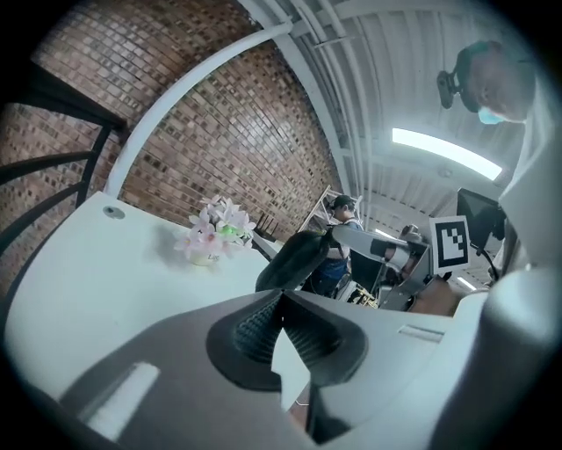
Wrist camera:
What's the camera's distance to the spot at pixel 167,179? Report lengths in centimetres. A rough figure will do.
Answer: 76 centimetres
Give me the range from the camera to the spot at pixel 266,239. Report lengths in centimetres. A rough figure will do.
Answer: 138 centimetres
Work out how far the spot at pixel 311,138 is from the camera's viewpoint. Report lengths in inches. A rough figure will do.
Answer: 58 inches
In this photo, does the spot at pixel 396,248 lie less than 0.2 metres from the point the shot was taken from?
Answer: yes
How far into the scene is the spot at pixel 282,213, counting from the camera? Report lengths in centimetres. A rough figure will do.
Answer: 172 centimetres
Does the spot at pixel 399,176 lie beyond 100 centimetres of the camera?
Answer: yes
